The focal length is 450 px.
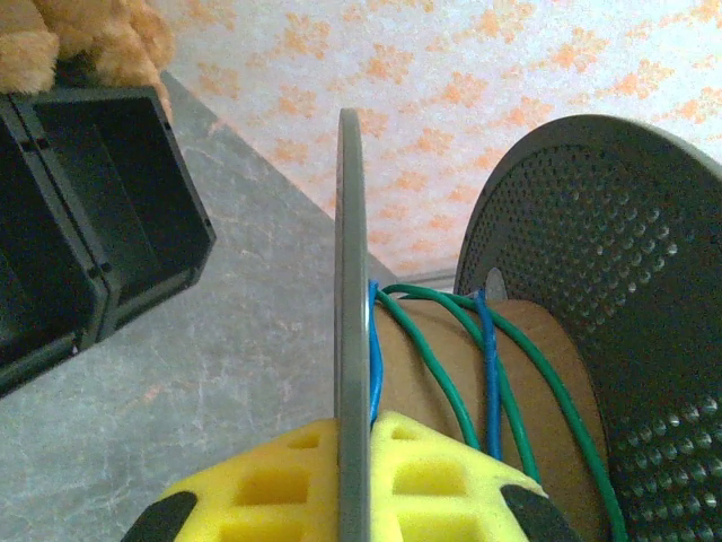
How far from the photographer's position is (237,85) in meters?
0.517

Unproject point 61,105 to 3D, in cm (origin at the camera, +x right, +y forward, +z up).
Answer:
(-20.7, 31.0, 11.7)

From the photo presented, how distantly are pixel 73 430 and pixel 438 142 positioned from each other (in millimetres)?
519

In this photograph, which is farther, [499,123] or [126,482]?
[499,123]

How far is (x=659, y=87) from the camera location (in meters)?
0.498

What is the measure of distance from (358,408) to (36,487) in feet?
1.245

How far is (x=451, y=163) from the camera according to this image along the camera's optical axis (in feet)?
2.103

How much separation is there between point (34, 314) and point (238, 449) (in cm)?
26.3

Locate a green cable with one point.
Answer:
[442, 375]

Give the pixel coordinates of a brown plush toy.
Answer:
(68, 40)

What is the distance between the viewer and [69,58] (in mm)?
339

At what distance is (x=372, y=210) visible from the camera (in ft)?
2.511

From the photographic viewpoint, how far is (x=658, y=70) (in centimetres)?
47.7

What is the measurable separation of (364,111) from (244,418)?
0.400 meters

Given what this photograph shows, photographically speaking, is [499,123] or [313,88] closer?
[313,88]

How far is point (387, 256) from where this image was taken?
929mm

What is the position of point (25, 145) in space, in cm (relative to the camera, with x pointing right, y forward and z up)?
(-21.0, 27.9, 8.1)

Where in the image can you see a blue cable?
(489, 373)

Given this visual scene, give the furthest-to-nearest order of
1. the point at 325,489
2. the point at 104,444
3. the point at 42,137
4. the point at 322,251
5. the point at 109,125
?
the point at 322,251
the point at 109,125
the point at 104,444
the point at 42,137
the point at 325,489

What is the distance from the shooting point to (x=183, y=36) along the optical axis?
46.0 cm
